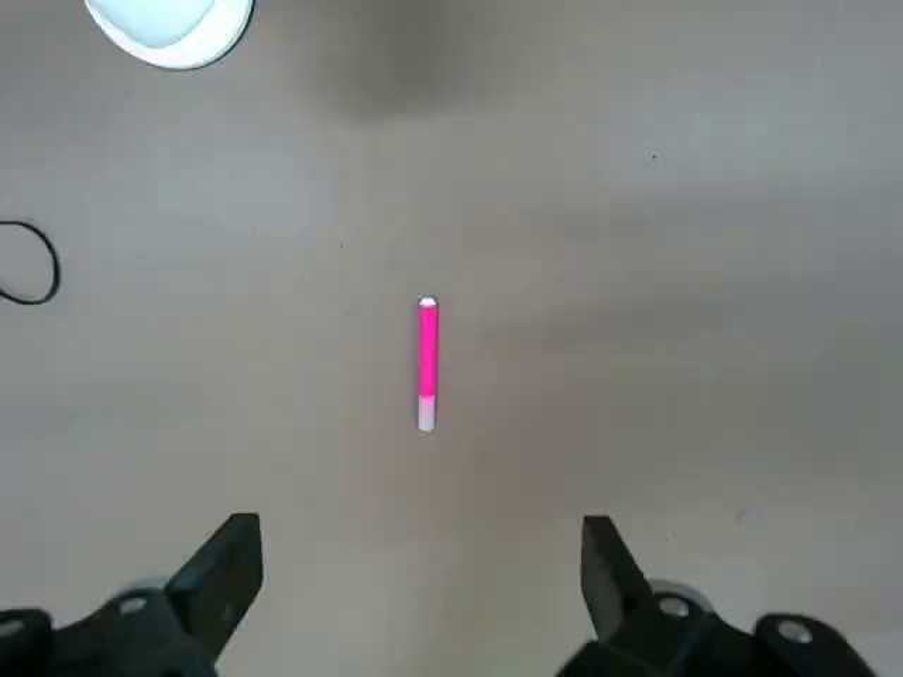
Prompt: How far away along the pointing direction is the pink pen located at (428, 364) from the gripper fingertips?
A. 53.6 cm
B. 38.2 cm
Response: B. 38.2 cm

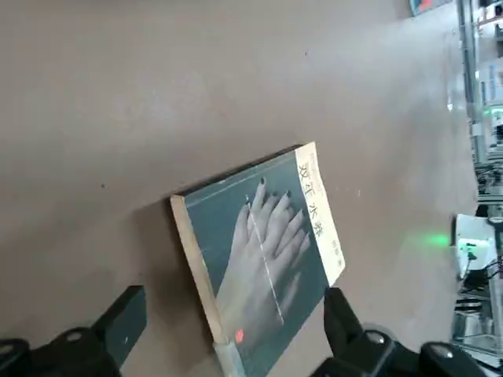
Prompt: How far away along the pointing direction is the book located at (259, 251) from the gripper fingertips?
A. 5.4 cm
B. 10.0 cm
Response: B. 10.0 cm

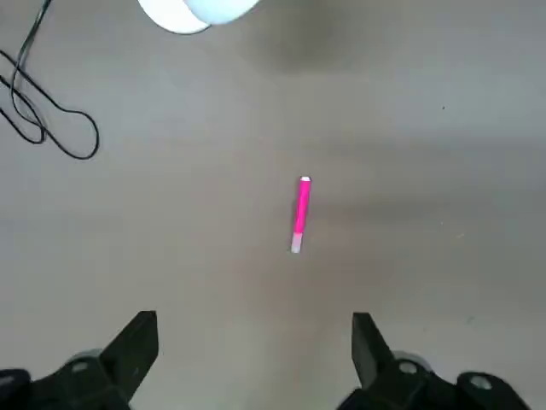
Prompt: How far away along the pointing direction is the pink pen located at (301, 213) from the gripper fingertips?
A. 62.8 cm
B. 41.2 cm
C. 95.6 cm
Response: B. 41.2 cm

